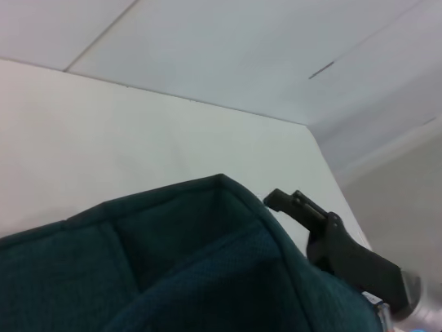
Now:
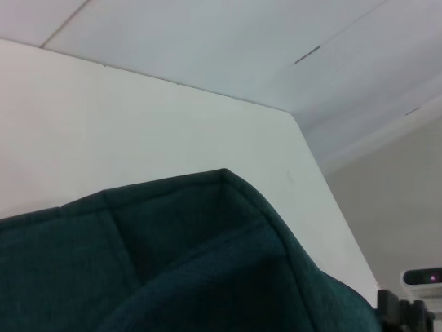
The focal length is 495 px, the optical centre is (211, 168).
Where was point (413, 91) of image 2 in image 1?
[429, 102]
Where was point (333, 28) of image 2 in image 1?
[347, 44]
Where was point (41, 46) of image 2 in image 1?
[65, 70]
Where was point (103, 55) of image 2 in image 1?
[123, 76]
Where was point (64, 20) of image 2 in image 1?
[87, 45]
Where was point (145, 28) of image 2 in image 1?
[164, 50]
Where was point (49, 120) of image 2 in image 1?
[73, 141]
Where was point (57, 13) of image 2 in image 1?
[80, 39]
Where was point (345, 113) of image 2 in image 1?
[360, 125]
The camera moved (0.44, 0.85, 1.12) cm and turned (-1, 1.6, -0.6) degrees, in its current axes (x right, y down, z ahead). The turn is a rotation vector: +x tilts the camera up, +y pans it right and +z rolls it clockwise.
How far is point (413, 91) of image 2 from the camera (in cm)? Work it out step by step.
In image 1: (429, 102)
Lens distortion: small
Corrected for the turn = (429, 102) rotated by (1, -1.6, 0.6) degrees = (414, 96)
Parallax in y = 96 − 91 = 5 px, too small to triangulate
Depth ≈ 108.3 cm
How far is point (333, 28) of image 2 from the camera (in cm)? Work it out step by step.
In image 1: (347, 44)
Lens distortion: small
Corrected for the turn = (347, 44) rotated by (1, -1.6, 0.6) degrees = (334, 37)
Parallax in y = 37 − 28 = 9 px, too small to triangulate
Depth ≈ 65.8 cm
